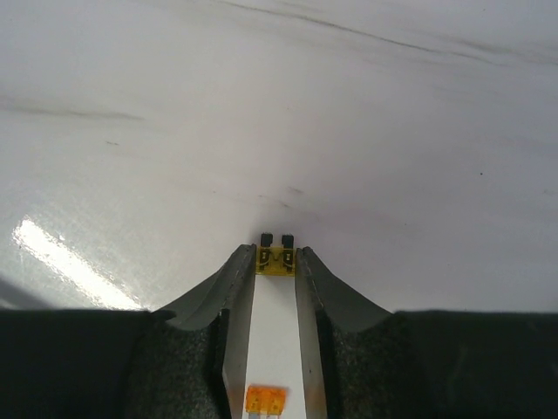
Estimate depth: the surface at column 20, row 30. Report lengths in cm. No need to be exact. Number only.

13

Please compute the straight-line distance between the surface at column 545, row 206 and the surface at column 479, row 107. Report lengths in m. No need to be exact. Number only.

0.05

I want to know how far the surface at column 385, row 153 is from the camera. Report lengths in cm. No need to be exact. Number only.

14

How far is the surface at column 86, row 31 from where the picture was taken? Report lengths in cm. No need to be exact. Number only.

13

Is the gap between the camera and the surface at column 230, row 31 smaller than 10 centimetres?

no

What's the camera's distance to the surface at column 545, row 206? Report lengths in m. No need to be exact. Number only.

0.15

